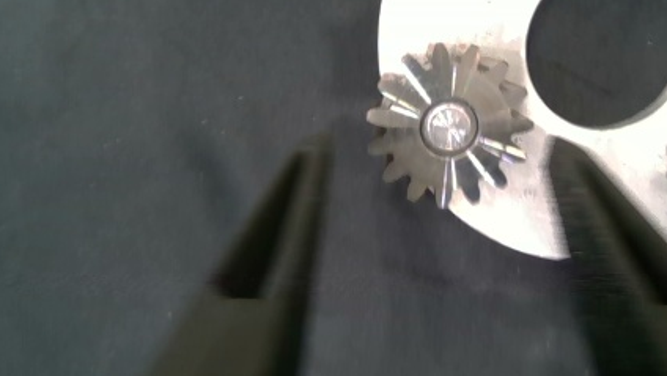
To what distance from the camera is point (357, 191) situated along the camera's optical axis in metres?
0.173

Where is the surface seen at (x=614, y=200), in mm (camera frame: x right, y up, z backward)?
(55, -3, -95)

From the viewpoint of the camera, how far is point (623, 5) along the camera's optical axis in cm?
14.6

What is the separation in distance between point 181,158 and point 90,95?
35 millimetres

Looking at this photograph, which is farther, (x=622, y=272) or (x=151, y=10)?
(x=151, y=10)

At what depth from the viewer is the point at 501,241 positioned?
0.161 m

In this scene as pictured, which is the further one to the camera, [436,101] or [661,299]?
[436,101]

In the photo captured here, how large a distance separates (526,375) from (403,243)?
0.069 metres

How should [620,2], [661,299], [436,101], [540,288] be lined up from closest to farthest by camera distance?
1. [661,299]
2. [436,101]
3. [620,2]
4. [540,288]

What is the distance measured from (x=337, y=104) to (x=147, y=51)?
0.205ft

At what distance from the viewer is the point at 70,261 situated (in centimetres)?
19.1

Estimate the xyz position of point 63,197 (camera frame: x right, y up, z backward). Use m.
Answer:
(-0.091, -0.003, -0.185)

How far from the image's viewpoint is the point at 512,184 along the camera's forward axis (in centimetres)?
15.5

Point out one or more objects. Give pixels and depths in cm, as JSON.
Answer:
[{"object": "smaller gear", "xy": [445, 126], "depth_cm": 12.3}]

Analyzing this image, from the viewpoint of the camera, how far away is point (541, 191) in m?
0.155

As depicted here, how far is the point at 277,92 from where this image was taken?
0.167 meters

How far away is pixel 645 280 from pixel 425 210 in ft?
0.315

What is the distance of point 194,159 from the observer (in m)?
0.176
